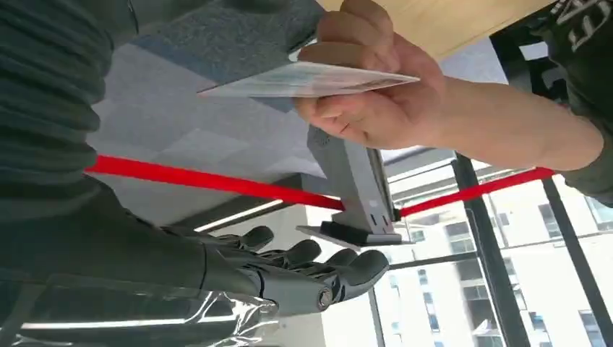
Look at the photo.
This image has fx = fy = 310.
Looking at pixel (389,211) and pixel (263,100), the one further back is pixel (263,100).
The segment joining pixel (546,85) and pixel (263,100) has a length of 4.6 ft.
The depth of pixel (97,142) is 6.9 ft.
